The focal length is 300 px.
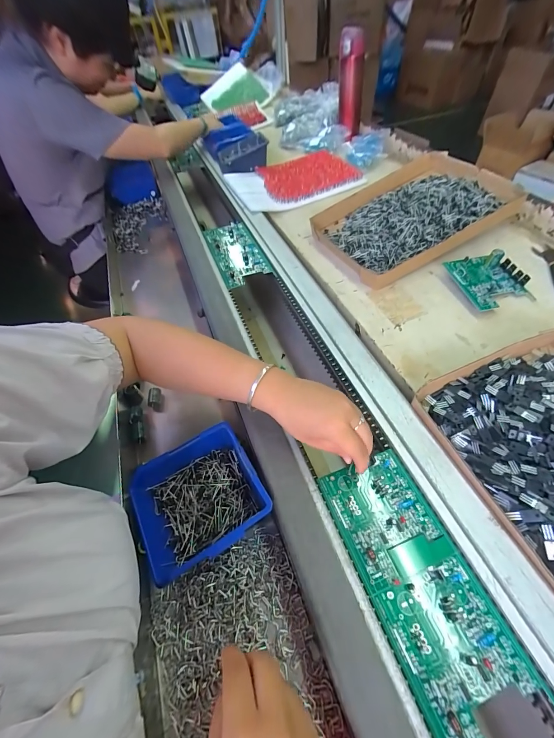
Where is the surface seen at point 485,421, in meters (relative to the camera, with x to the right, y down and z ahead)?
(0.233, 0.059, 0.335)

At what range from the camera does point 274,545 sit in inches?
12.95

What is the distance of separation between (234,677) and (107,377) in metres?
0.26

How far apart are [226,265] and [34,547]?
20.47 inches

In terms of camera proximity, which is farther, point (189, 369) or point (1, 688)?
point (189, 369)

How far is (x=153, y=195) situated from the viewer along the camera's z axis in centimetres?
91.6

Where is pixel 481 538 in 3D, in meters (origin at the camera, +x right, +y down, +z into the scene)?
(0.189, 0.157, 0.278)

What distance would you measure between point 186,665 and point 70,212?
103.1 cm

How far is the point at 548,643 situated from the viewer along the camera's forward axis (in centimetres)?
23.3

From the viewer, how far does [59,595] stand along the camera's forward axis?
0.644 ft

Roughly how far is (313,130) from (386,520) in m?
1.16

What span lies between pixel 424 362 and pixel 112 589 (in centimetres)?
42.4

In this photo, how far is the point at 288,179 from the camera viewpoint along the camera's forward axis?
0.80 metres

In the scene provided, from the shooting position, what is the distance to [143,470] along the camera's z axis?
1.129ft

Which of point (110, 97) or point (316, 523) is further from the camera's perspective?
point (110, 97)

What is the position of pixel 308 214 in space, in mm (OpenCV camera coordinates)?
(71, -345, 669)

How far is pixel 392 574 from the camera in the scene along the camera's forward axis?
0.898 feet

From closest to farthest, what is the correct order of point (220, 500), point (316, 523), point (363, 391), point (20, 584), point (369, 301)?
point (20, 584), point (316, 523), point (220, 500), point (363, 391), point (369, 301)

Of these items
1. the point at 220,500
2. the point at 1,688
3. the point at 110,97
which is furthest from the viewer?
the point at 110,97

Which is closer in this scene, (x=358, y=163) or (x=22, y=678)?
(x=22, y=678)

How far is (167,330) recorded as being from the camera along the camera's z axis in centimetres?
34.5

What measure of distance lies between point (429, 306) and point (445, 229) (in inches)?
6.58

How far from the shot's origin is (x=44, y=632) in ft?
0.59
